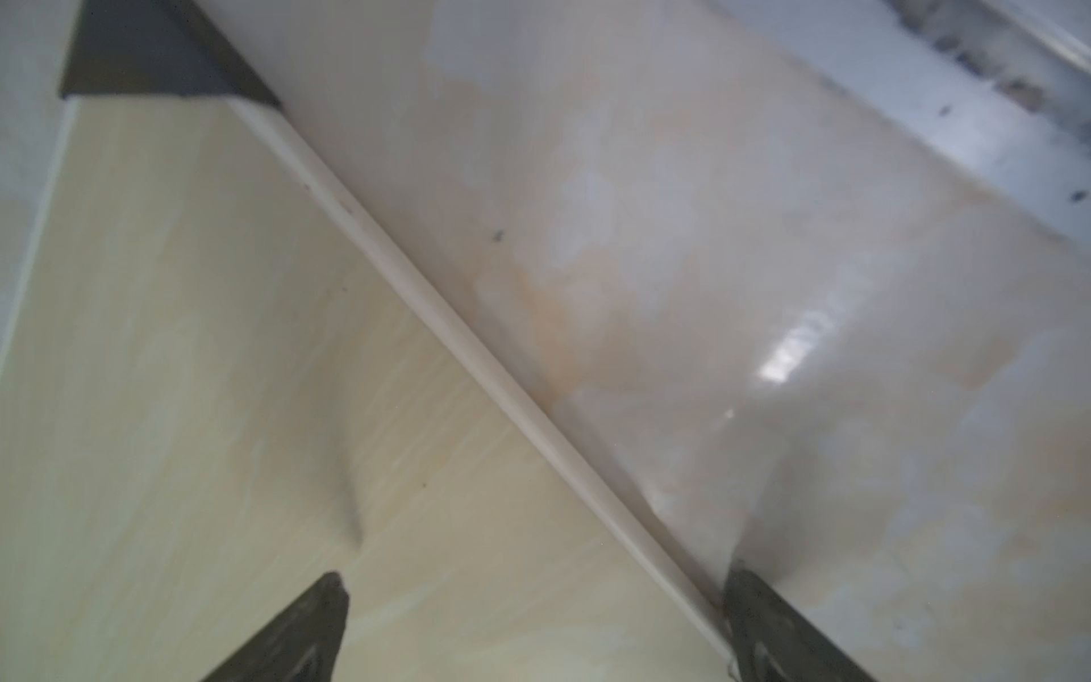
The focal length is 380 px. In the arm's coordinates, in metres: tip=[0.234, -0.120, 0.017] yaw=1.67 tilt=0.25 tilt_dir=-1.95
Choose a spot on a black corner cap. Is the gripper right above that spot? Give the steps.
Black corner cap: pixel (145, 46)
Going straight down, the gripper lands at: (546, 561)
Gap right in the image ≈ -0.076 m
Gap up in the image ≈ 0.107 m
Image right, in the arm's axes = (cos(yaw), sin(yaw)) = (cos(1.67), sin(1.67)) = (-0.099, 0.995)
Image up, in the arm's axes = (-sin(yaw), cos(yaw)) = (-0.995, -0.099)
Move = gap right × image right + gap up × image up = -0.076 × (-0.099, 0.995) + 0.107 × (-0.995, -0.099) = (-0.099, -0.086) m
New position = tip + move = (0.234, -0.120) + (-0.099, -0.086) = (0.135, -0.206) m
Length of the move = √((-0.099)² + (-0.086)²) = 0.131 m
Lined up (within 0.02 m)? 0.131 ≥ 0.02, so no
